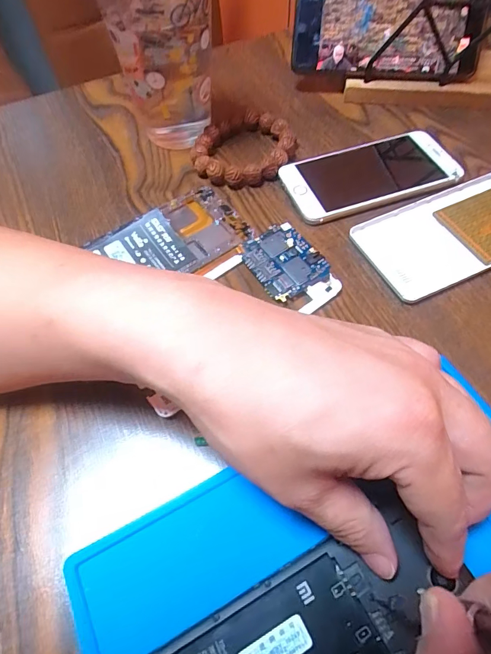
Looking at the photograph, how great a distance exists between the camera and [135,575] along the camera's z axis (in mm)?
193

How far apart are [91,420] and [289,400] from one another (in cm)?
13.8

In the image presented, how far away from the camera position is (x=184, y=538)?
7.90 inches

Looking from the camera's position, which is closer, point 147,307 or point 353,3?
point 147,307

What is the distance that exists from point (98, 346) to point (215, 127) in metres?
0.253

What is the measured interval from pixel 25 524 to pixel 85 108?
37.1 centimetres

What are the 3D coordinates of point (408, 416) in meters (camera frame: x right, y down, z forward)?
(0.054, 0.030, 0.135)

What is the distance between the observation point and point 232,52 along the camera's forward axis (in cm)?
44.2

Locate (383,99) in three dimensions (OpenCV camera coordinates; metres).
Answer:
(0.129, -0.213, 0.382)

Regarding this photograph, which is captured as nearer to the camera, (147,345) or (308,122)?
(147,345)

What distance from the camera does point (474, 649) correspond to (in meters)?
0.114

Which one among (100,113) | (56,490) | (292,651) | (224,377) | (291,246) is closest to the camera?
(224,377)

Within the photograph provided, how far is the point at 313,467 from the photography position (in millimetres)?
144

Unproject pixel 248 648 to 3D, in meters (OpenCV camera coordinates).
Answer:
(0.001, 0.135, 0.171)

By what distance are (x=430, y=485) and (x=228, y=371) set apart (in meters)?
0.080

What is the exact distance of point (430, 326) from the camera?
0.256 m

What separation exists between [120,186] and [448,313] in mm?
267

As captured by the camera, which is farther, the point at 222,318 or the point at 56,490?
the point at 56,490

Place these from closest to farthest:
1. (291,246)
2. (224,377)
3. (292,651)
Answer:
(224,377)
(292,651)
(291,246)

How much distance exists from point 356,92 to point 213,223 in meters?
0.205

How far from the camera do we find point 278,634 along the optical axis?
17.4 cm

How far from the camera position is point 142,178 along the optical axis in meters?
0.337

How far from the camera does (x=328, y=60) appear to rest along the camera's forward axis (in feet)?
1.220
